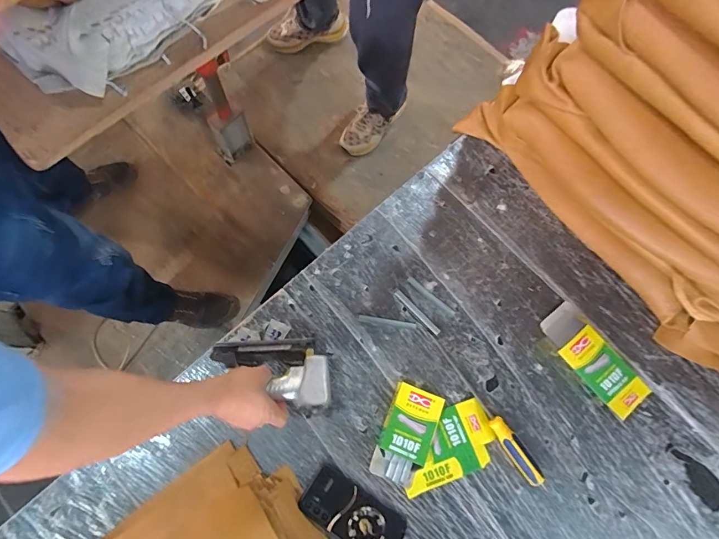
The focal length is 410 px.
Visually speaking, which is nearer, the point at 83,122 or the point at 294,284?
the point at 83,122

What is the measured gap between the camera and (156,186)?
124.9cm

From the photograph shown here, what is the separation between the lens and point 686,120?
0.510 metres

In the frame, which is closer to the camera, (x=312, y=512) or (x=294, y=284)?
(x=312, y=512)

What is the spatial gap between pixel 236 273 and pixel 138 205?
1.302ft

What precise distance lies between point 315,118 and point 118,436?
127.8 centimetres

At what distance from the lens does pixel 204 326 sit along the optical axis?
1.106 meters

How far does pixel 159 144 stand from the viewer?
4.176 ft

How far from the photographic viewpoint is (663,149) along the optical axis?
561 mm

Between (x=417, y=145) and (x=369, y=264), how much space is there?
31.93 inches

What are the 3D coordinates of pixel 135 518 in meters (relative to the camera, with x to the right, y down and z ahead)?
(-0.363, 0.403, 0.628)

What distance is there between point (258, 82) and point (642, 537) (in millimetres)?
1561

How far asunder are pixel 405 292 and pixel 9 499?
1.426m

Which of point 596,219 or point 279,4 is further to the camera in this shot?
point 596,219

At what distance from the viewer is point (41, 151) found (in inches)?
17.50

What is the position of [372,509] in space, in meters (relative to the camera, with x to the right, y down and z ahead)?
(0.017, 0.378, 0.643)

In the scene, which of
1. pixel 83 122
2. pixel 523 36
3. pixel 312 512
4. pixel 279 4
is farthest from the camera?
pixel 523 36

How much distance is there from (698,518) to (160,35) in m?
1.045

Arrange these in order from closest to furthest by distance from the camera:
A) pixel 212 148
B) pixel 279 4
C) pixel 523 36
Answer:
pixel 279 4 → pixel 212 148 → pixel 523 36

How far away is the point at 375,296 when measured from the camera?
738 millimetres

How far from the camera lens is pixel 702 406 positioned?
727mm

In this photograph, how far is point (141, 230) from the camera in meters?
1.203

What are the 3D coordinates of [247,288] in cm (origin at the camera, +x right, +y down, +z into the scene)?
(-33.9, 5.7, 119.5)
